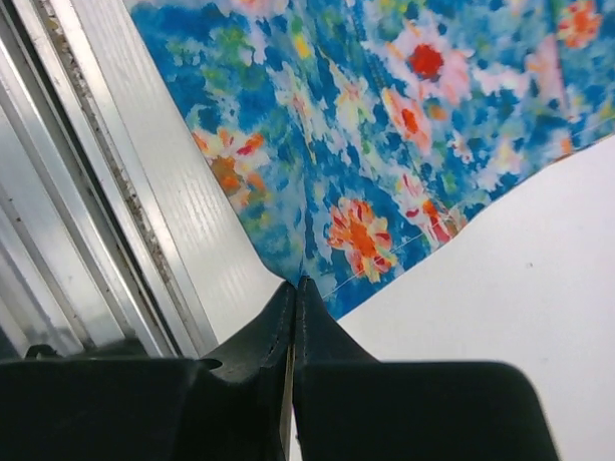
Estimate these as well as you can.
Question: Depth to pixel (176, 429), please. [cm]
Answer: 3.1 cm

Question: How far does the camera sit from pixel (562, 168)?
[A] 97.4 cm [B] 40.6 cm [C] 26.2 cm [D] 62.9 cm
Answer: [C]

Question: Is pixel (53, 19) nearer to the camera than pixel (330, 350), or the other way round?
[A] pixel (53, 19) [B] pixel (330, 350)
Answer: [B]

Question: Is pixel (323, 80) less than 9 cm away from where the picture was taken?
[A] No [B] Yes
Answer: [A]

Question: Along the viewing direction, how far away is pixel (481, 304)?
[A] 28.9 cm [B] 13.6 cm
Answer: [A]

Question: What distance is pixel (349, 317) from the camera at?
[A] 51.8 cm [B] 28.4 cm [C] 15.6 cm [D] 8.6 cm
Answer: [B]

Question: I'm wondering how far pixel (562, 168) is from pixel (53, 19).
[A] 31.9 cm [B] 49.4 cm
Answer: [A]

